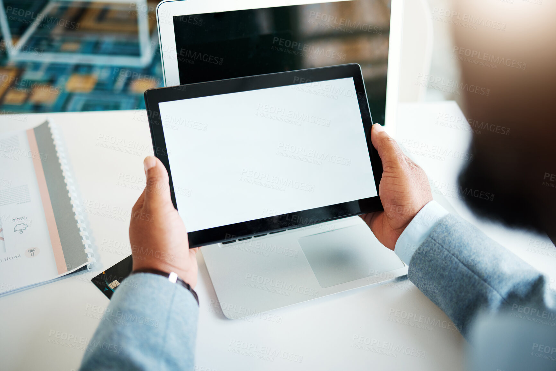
140 millimetres of clearance, enough for the tablet? Yes or no? No.
In the actual world, the laptop trackpad at [347, 255] is how far from the tablet at [266, 152] (mm)? Just the number. 153
I'd like the distance from the camera to the tablet. (Unit: mm) Just the number. 507
